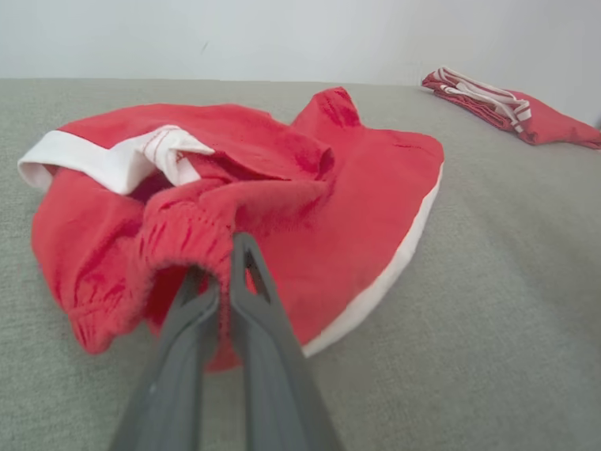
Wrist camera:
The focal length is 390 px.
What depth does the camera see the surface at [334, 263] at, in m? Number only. 0.225
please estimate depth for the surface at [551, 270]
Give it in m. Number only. 0.312
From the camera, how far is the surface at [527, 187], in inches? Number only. 15.8
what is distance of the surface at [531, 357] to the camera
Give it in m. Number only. 0.245
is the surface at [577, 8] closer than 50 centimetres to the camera No
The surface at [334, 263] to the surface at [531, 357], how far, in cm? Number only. 12.8
